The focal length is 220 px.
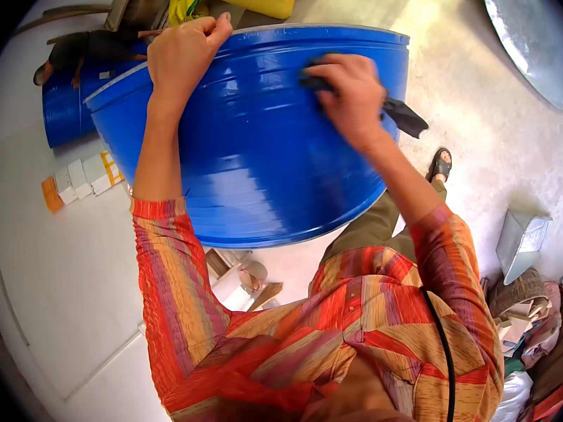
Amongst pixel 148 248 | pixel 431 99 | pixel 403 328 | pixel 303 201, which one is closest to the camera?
pixel 403 328

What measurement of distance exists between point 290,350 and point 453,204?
1.255 meters

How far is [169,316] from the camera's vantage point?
18.7cm

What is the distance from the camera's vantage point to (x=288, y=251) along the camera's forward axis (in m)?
1.855

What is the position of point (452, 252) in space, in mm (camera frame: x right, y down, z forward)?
(236, 58, 225)

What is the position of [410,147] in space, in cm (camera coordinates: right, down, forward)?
(66.2, -33.0, 93.6)

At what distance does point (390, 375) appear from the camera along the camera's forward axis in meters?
0.137

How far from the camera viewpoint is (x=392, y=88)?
445 mm

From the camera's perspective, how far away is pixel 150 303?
0.638 feet

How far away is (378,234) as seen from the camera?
674 millimetres

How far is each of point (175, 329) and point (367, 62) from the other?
14.88 inches

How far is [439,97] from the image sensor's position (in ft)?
2.420

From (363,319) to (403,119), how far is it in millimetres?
337

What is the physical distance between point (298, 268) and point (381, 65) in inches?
67.72

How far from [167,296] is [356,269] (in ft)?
1.324

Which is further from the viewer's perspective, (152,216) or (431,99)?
(431,99)

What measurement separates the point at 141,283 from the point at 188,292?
0.068m

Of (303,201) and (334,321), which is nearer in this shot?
(334,321)

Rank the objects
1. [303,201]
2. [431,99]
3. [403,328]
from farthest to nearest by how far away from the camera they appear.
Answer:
[431,99] → [303,201] → [403,328]

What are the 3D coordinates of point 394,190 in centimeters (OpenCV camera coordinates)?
(16.2, -3.0, 28.0)

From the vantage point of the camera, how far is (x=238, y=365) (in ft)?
0.534

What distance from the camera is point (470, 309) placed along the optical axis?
15.4 centimetres

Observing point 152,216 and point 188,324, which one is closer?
point 188,324
